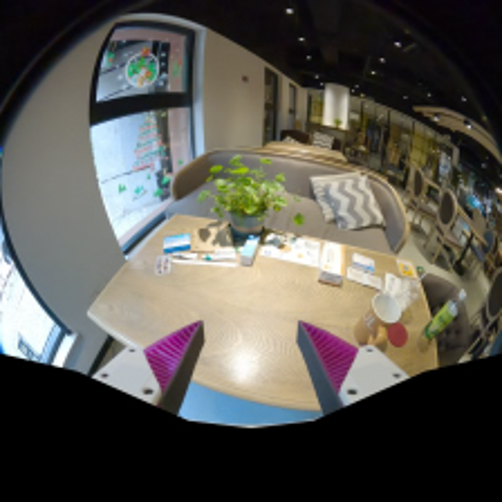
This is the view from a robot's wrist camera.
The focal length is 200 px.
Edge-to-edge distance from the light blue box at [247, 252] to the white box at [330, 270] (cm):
21.2
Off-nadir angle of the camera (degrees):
50
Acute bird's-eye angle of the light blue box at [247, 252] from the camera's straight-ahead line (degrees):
11
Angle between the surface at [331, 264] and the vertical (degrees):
89
